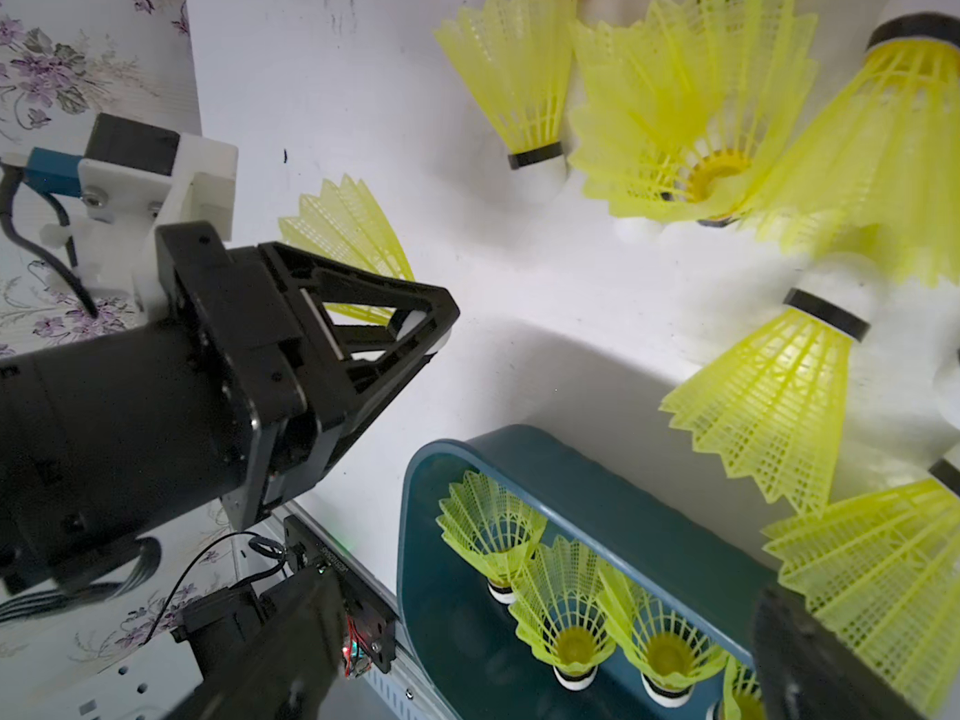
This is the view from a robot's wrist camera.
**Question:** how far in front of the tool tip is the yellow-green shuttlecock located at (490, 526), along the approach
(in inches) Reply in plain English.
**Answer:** To be level with the yellow-green shuttlecock located at (490, 526), the gripper must still advance 5.7 in.

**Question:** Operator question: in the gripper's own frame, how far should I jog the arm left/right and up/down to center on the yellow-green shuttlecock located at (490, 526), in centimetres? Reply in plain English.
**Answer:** The sideways and vertical offset from the gripper's axis to the yellow-green shuttlecock located at (490, 526) is 2.6 cm left and 12.9 cm down.

